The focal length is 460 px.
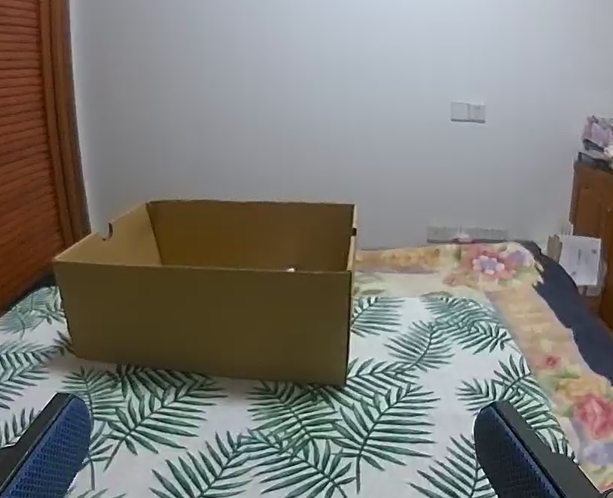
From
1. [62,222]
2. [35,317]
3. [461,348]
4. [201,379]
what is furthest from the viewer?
[62,222]

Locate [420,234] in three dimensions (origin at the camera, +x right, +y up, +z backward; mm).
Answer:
(574, 76, -2287)

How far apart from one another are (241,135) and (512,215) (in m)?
1.415

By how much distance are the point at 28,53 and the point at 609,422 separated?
5.392 ft

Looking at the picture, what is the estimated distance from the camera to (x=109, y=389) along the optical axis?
1.405ft

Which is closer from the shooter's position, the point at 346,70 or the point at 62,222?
the point at 62,222

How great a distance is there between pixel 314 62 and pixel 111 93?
1.046 metres

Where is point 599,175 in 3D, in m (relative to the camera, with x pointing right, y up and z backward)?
(1.344, 0.345, -1.806)

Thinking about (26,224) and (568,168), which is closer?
(26,224)

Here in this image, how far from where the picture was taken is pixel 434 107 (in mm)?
2058

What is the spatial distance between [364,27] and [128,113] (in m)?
1.242

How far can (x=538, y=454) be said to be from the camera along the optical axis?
8.5 centimetres

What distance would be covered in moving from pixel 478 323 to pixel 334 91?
173.3 centimetres

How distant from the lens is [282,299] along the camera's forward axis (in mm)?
414

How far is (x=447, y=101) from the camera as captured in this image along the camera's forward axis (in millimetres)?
2041

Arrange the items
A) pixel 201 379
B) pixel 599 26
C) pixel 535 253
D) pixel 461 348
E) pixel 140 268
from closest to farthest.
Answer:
1. pixel 140 268
2. pixel 201 379
3. pixel 461 348
4. pixel 535 253
5. pixel 599 26

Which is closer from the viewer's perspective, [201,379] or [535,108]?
[201,379]

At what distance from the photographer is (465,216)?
2.232 meters

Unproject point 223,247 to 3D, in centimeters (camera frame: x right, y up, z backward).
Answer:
(-11.9, 0.2, -65.5)

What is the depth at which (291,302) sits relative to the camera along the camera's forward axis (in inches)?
16.29

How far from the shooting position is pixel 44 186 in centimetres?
119.7

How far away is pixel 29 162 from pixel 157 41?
3.968 feet

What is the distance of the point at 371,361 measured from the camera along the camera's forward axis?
0.486 m
